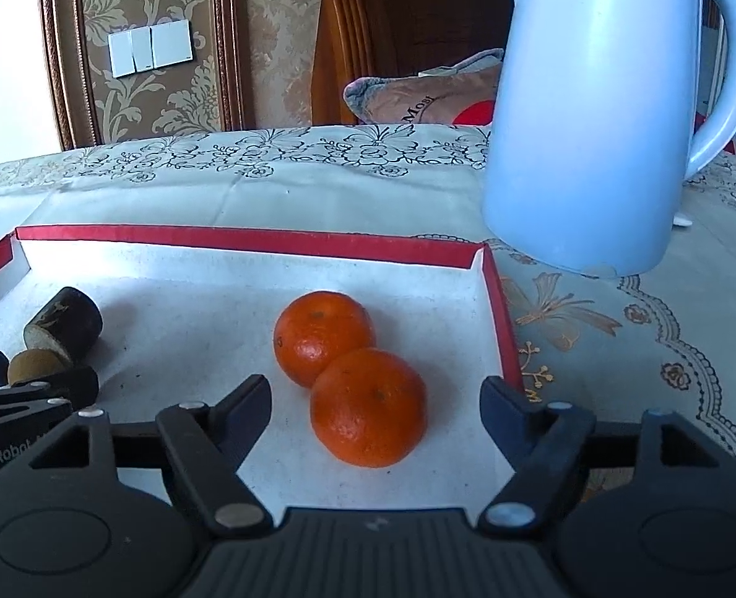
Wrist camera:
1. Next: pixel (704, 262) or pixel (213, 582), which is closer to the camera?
Pixel (213, 582)
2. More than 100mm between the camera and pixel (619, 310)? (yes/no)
Yes
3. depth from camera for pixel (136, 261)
259mm
